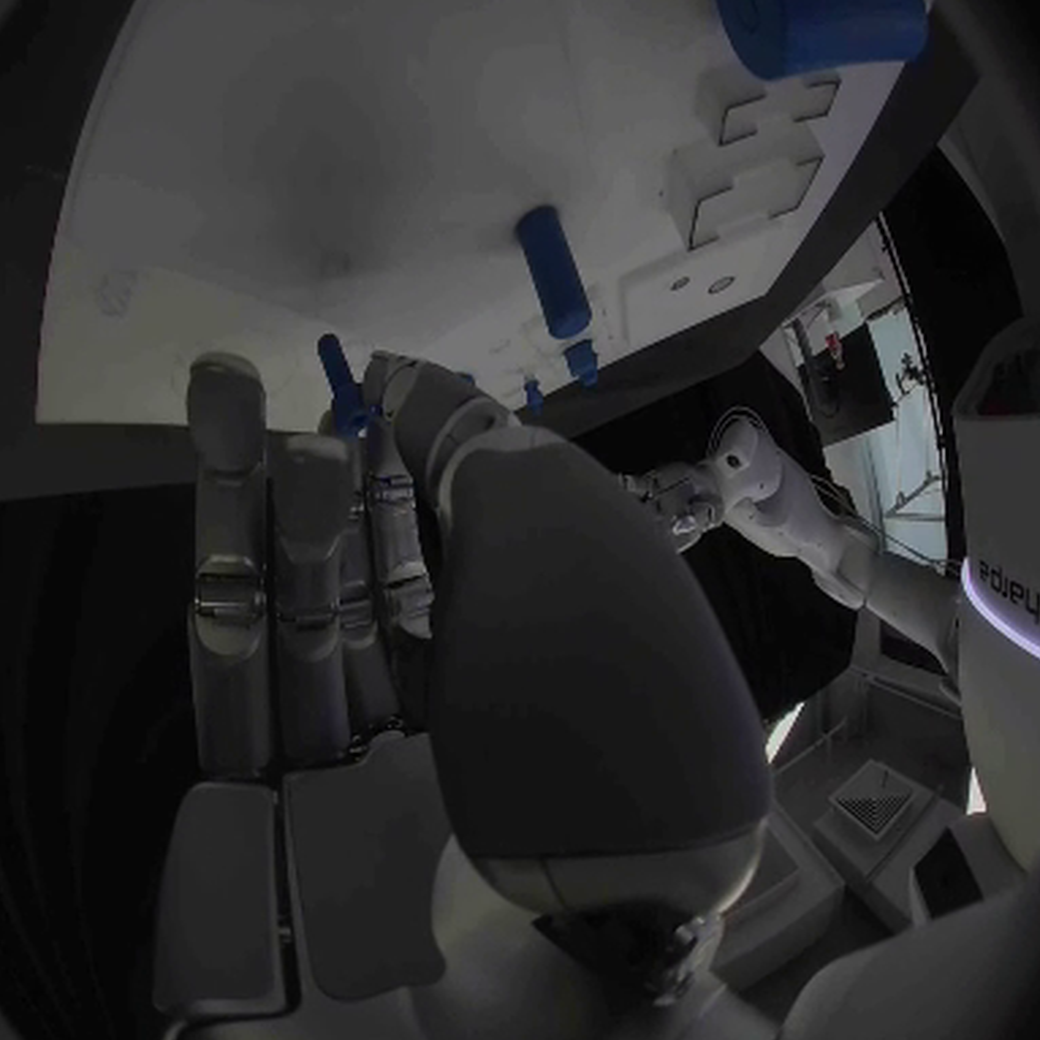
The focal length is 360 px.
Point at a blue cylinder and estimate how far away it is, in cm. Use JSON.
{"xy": [544, 240], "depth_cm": 10.9}
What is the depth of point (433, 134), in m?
0.072
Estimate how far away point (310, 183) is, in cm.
7.2
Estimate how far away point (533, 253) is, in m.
0.112
